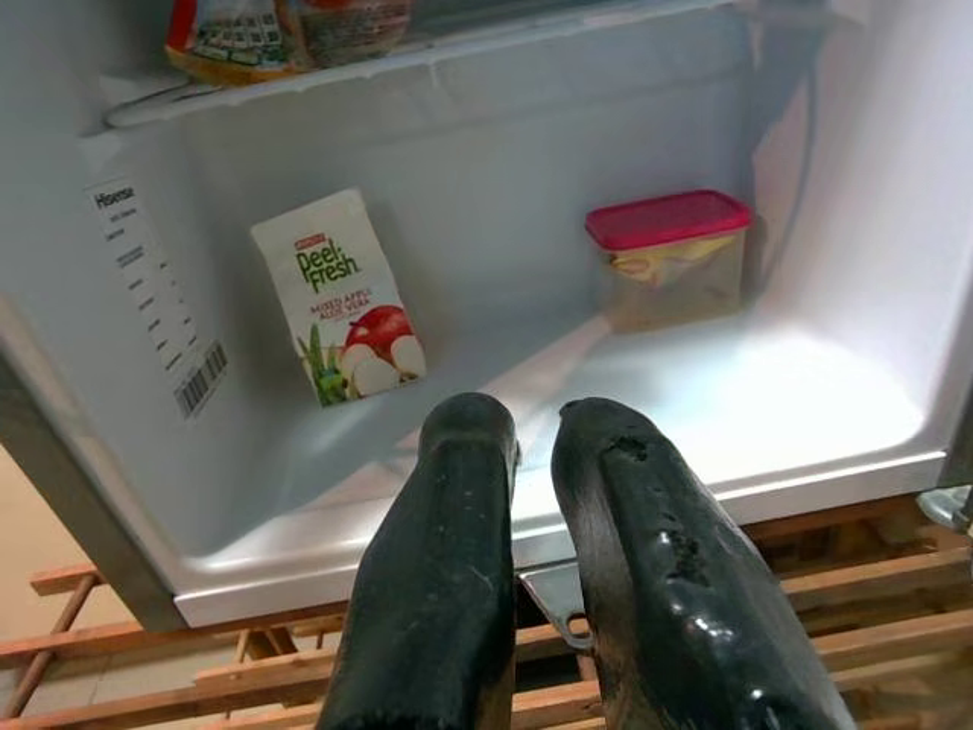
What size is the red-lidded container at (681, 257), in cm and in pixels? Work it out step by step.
Physical span ≈ 9.0 cm
Edges: (603, 273), (743, 245)
Span in the image = sqrt((743 - 603)^2 + (273 - 245)^2) = 143 px
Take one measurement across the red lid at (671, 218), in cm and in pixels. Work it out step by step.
Physical span ≈ 10.2 cm
Edges: (590, 233), (745, 205)
Span in the image = sqrt((745 - 590)^2 + (233 - 205)^2) = 158 px
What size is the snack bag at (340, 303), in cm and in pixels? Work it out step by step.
Physical span ≈ 12.3 cm
Edges: (303, 207), (375, 392)
Span in the image = sqrt((375 - 303)^2 + (392 - 207)^2) = 199 px
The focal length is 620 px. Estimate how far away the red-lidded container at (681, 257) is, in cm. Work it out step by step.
Depth = focal length * physical span / span in the image = 620 * 9.0 / 143 = 39.0 cm
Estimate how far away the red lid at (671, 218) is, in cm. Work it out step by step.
Depth = focal length * physical span / span in the image = 620 * 10.2 / 158 = 40.0 cm
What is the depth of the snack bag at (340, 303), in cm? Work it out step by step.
Depth = focal length * physical span / span in the image = 620 * 12.3 / 199 = 38.3 cm
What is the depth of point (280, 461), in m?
0.36
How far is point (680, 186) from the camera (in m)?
0.43
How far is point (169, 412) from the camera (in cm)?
30.9
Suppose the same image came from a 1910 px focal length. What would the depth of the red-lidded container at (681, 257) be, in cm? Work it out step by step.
Depth = focal length * physical span / span in the image = 1910 * 9.0 / 143 = 120.2 cm
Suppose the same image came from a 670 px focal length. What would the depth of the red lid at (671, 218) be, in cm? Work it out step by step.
Depth = focal length * physical span / span in the image = 670 * 10.2 / 158 = 43.3 cm
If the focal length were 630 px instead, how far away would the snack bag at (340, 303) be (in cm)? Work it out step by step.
Depth = focal length * physical span / span in the image = 630 * 12.3 / 199 = 38.9 cm
